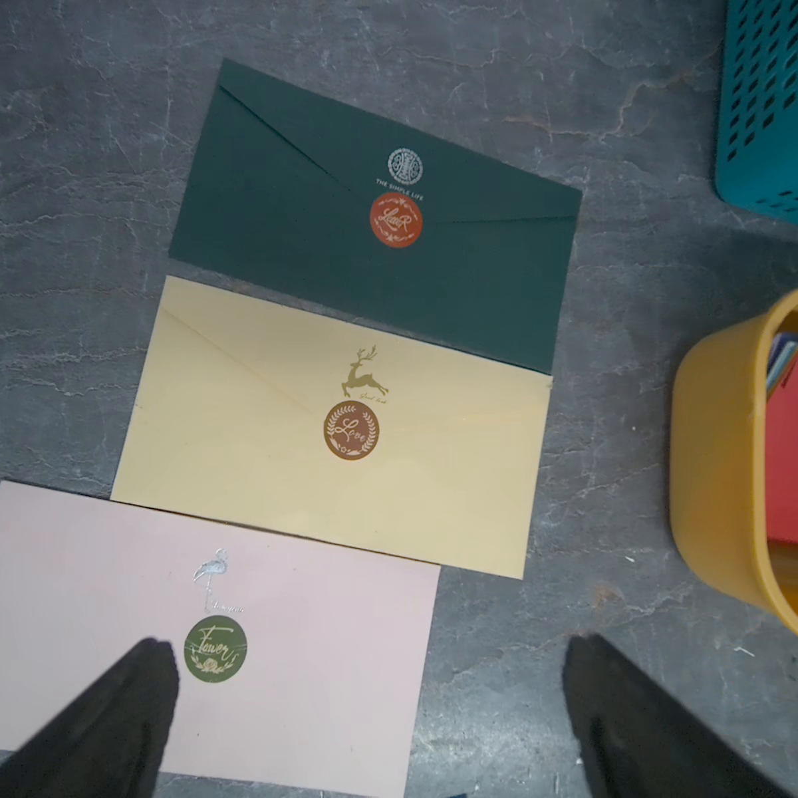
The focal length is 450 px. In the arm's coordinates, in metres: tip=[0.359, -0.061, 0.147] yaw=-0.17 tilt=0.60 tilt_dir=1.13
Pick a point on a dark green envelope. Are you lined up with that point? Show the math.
Dark green envelope: at (377, 227)
Going straight down, the gripper lands at: (319, 534)
Gap right in the picture ~ 0.031 m
Gap up in the picture ~ 0.157 m
Picture right, in the arm's axes = (cos(yaw), sin(yaw)) = (cos(-0.17), sin(-0.17)) = (0.986, -0.169)
Picture up, in the arm's axes = (-sin(yaw), cos(yaw)) = (0.169, 0.986)
Move = gap right * picture right + gap up * picture up = 0.031 * (0.986, -0.169) + 0.157 * (0.169, 0.986) = (0.057, 0.150) m
New position = tip + move = (0.359, -0.061) + (0.057, 0.150) = (0.416, 0.089) m
Distance to move = sqrt(0.057**2 + 0.150**2) = 0.160 m
Lined up (within 0.02 m)? 0.160 >= 0.02, so no
